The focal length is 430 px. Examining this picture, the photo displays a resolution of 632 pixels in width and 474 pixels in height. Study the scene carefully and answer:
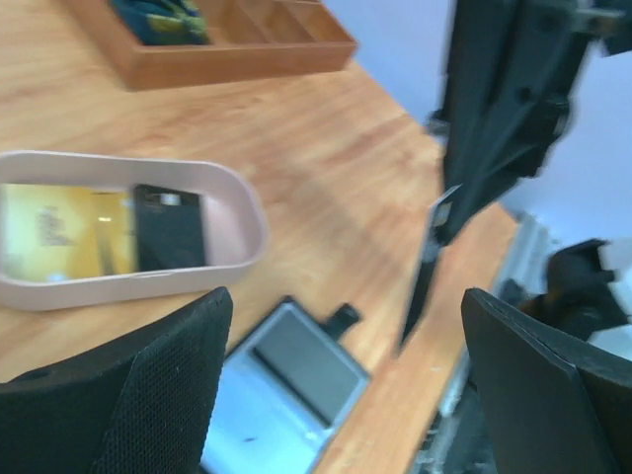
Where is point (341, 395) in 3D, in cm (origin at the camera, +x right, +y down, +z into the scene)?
(2.1, 12.6, 33.6)

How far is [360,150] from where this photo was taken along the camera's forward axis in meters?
0.564

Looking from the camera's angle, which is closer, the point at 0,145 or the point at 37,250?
the point at 37,250

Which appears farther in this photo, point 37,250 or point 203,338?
point 37,250

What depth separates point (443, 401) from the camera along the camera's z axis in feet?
1.307

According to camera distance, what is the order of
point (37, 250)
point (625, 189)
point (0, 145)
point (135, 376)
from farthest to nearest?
point (625, 189) → point (0, 145) → point (37, 250) → point (135, 376)

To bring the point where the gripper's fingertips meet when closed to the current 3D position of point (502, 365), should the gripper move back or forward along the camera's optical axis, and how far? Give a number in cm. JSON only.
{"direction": "back", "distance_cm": 4.2}

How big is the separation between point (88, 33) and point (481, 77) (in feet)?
1.317

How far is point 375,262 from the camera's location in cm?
46.0

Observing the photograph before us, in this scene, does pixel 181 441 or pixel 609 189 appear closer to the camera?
pixel 181 441

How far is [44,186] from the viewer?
0.315 m

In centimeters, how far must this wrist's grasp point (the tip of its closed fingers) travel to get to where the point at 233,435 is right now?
18.7

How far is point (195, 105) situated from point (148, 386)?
0.416 m

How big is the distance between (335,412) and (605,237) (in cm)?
59.7

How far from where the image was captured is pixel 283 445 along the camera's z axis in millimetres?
297

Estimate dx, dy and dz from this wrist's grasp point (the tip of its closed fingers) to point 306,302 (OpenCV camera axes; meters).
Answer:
(-0.019, 0.039, 0.238)

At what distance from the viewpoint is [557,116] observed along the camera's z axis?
223 millimetres

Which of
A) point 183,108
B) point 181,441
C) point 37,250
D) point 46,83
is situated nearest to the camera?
point 181,441

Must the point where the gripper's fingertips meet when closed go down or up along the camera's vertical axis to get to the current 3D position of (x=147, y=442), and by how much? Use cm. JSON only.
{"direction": "down", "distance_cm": 2.3}

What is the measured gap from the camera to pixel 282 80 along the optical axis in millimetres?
567

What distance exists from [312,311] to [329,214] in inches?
4.88

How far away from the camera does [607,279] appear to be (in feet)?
1.195

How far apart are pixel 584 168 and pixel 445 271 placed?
1.104 ft

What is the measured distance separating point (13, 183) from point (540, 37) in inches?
13.27

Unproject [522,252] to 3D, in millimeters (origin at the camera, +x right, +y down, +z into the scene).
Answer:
(317, 23, 627)

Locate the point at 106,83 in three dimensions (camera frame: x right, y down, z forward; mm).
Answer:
(-197, -145, 417)

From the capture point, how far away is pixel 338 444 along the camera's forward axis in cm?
32.6
